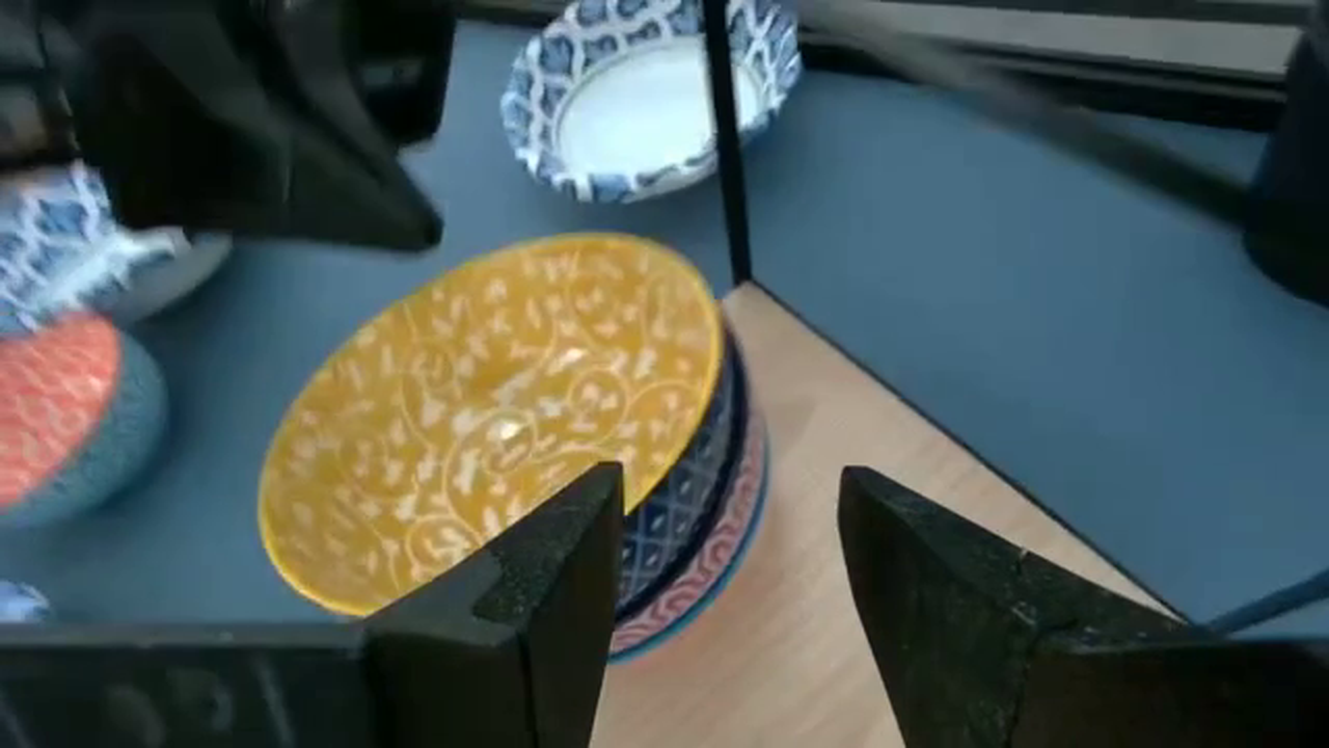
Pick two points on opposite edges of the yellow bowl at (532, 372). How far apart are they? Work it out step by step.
Actual span ≈ 12.7 cm
Opposite edges: (260, 501), (719, 318)
Span in the image = √((719 − 260)² + (501 − 318)²) = 494 px
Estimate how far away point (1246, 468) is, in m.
0.258
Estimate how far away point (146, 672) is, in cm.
3.5
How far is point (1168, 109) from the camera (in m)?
0.343
